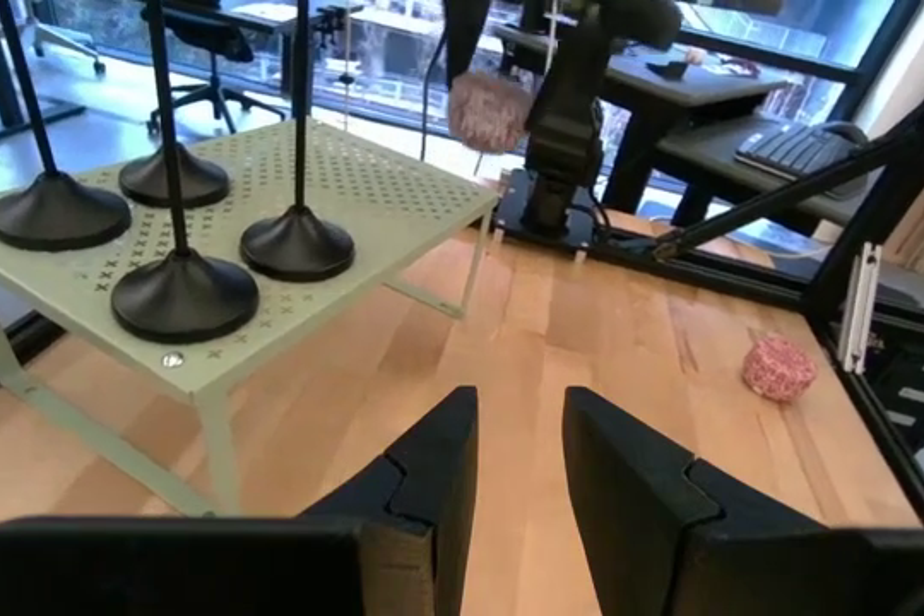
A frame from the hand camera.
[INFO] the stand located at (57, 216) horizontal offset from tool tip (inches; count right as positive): -9.4
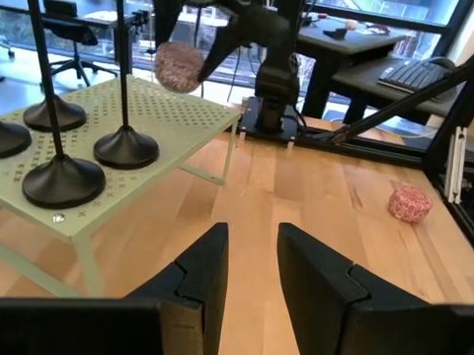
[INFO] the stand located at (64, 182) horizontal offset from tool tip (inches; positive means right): -5.7
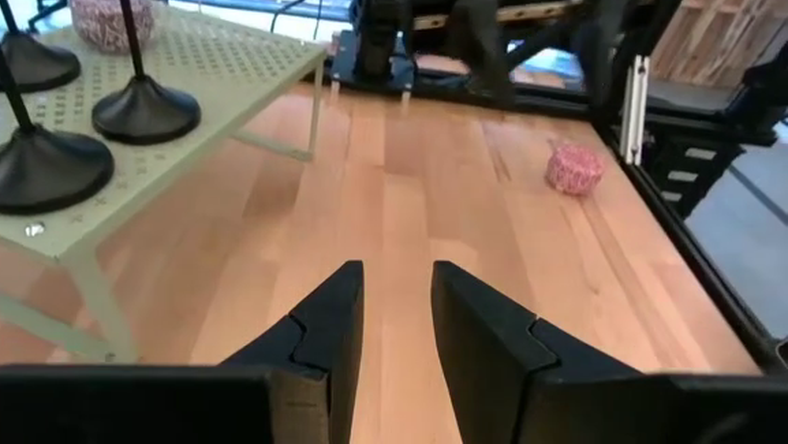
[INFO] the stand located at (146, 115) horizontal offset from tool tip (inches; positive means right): -5.7
